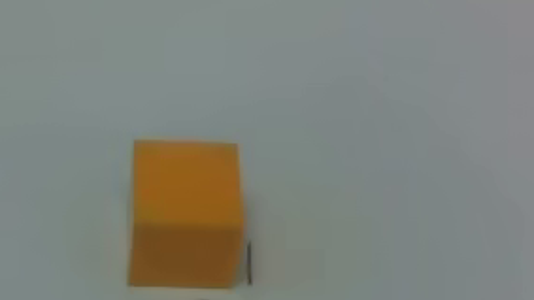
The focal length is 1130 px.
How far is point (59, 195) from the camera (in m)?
0.466
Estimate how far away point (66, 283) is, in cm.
43.8
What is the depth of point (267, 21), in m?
0.539
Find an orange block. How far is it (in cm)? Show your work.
Pixel: (189, 225)
Opposite edges: (185, 285), (190, 142)
Size in the image = sqrt((190 - 185)^2 + (285 - 142)^2) = 143 px
Physical size: about 5.4 cm
Depth = focal length * physical size / size in the image = 1130 * 5.4 / 143 = 42.7 cm
